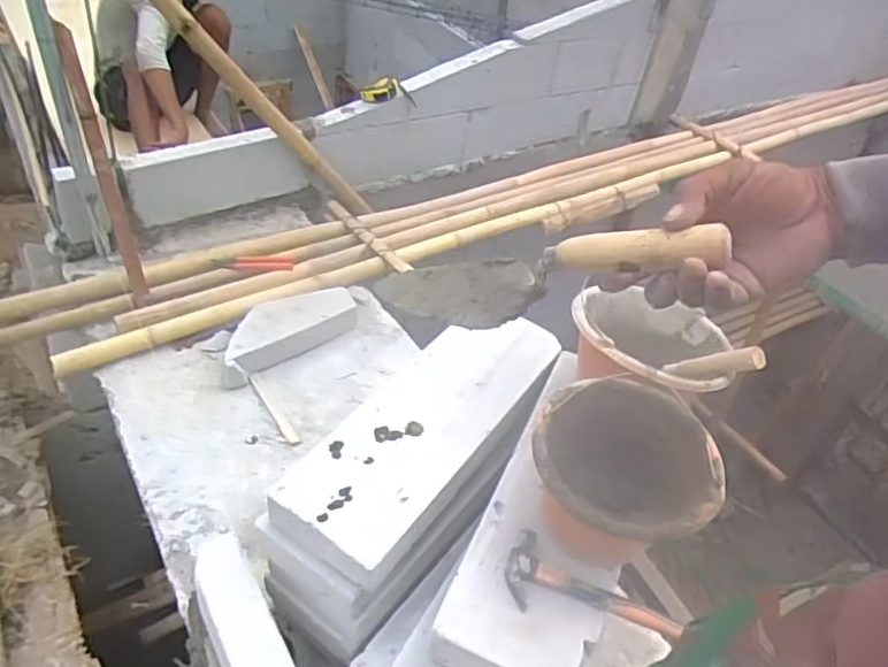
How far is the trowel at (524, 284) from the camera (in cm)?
56.4
